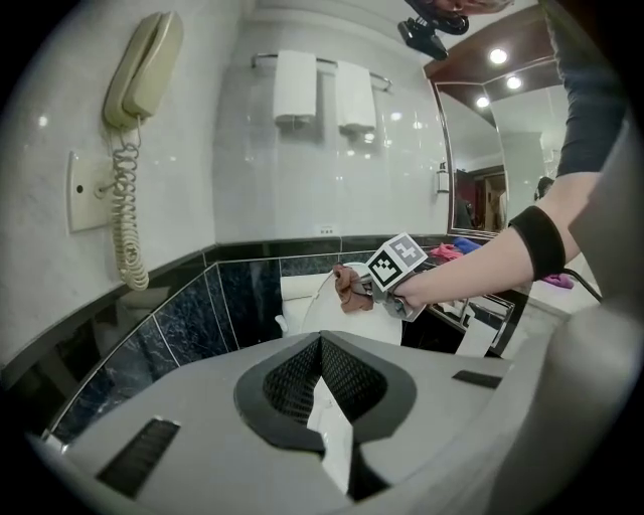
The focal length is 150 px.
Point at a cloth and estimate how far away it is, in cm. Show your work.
Position in the image: (347, 276)
Endpoints: (345, 267), (359, 310)
Span in pixels = sqrt((359 - 345)^2 + (310 - 267)^2) = 45 px
Real span: about 12.1 cm
Depth = focal length * real span / span in pixels = 150 * 12.1 / 45 = 40.3 cm
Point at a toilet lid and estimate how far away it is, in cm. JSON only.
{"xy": [325, 315], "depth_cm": 39.8}
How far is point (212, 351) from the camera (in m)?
0.340
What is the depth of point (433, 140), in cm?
59.4
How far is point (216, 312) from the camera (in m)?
0.425
